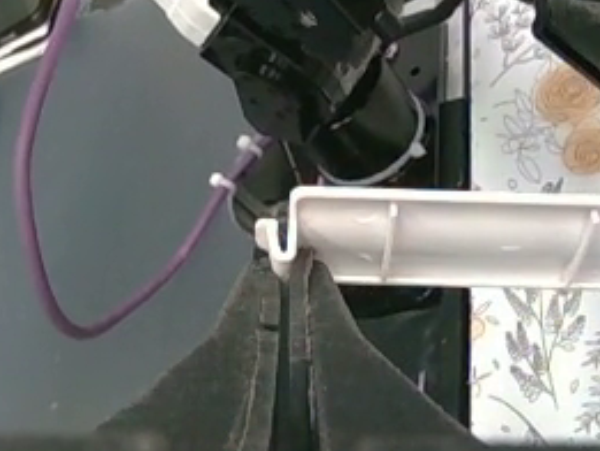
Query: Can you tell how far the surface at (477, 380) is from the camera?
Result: Approx. 0.400 metres.
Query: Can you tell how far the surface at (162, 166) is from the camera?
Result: Approx. 0.605 metres.
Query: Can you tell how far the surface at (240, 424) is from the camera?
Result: Approx. 0.084 metres.
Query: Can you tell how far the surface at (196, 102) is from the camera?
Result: Approx. 0.624 metres.
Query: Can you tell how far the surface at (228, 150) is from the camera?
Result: Approx. 0.577 metres.
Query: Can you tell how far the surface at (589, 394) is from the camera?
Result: Approx. 0.371 metres.
